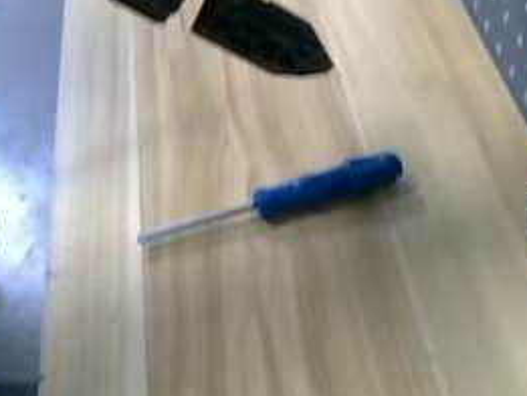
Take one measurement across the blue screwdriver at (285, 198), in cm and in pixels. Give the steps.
Real size ≈ 14.7 cm
Edge pixels: (140, 241), (399, 165)
Size in the image = √((399 - 140)² + (241 - 165)²) = 270 px
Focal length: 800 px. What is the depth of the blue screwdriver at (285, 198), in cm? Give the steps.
Depth = focal length × real size / size in the image = 800 × 14.7 / 270 = 43.6 cm
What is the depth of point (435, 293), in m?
0.388
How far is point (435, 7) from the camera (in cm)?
54.9
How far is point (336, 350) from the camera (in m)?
0.371
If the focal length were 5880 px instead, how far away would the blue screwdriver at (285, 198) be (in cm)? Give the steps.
Depth = focal length × real size / size in the image = 5880 × 14.7 / 270 = 320.1 cm
